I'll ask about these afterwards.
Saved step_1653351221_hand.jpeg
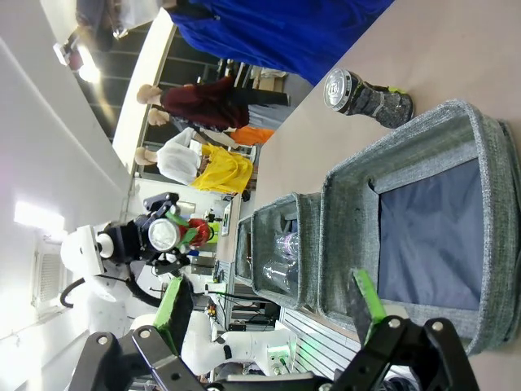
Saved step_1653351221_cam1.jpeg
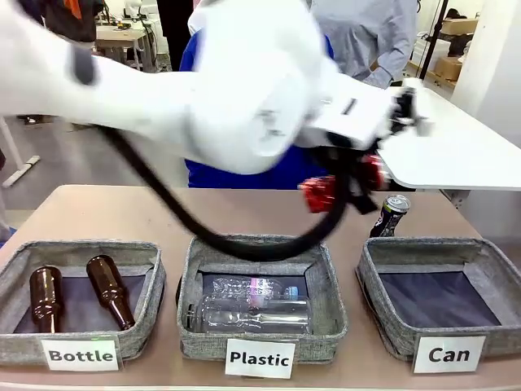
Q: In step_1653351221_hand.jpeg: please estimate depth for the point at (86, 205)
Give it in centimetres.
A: 334.1
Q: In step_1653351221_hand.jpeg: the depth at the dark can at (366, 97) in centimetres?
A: 35.5
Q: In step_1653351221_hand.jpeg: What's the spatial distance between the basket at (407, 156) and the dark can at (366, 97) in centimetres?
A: 9.3
